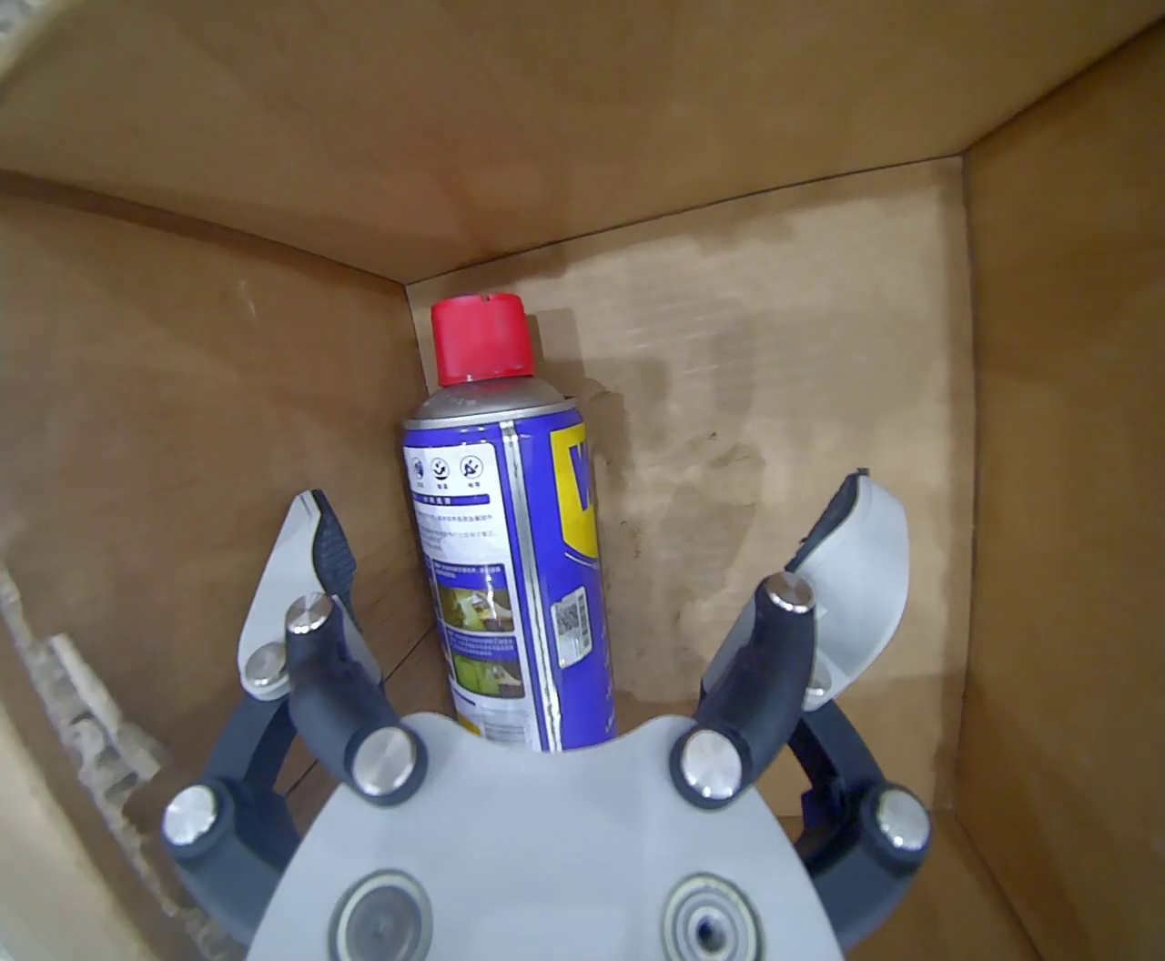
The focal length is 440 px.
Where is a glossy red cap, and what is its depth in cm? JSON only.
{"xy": [479, 331], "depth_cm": 13.9}
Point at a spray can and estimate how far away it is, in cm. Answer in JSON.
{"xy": [495, 451], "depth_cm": 12.9}
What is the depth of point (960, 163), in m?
0.136
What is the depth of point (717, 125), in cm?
10.0
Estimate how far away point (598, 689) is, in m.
0.157
